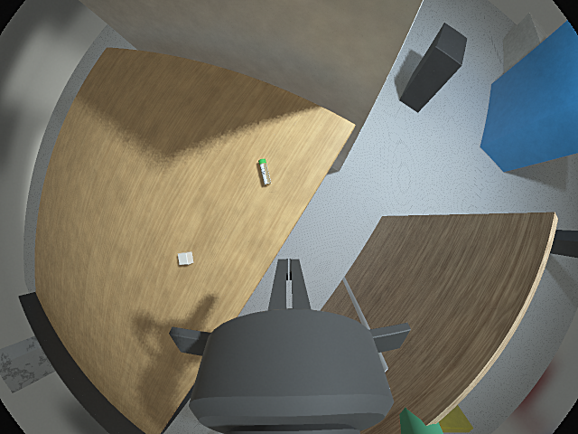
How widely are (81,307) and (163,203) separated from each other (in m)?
0.656

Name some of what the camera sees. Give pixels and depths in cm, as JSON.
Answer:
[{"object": "battery", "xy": [265, 172], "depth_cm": 38.9}, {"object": "block", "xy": [185, 258], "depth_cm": 39.8}]

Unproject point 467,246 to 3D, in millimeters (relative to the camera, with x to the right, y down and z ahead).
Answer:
(391, 64, 347)

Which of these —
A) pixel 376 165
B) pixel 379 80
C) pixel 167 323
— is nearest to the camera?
pixel 379 80

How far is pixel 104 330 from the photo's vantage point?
0.475 meters

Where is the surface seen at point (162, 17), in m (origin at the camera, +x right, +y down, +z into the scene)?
(-0.391, -0.613, 0.360)

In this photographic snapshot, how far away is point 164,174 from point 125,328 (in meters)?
0.494

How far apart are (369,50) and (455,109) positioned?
140.2cm

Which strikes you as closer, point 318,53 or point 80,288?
point 318,53

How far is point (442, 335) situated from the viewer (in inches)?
10.90

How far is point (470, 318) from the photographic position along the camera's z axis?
9.43 inches

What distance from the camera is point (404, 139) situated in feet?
3.635

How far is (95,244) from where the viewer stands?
470mm

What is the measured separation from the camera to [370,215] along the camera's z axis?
1.136 m

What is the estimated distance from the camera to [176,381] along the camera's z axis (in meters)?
0.436

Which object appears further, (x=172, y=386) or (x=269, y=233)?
(x=172, y=386)

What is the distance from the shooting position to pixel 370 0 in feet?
0.534

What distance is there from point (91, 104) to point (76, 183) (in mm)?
319
